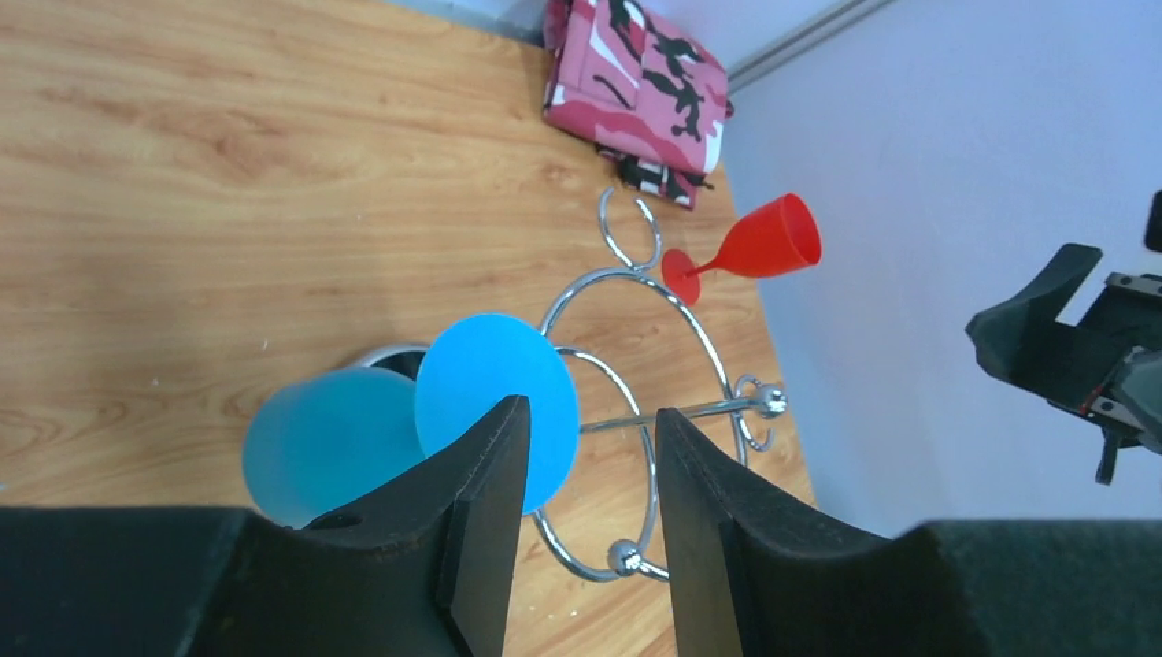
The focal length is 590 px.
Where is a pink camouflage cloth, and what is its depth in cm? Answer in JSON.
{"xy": [636, 82], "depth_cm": 65.0}
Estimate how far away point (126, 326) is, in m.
0.34
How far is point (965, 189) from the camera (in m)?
0.74
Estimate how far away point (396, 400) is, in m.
0.26
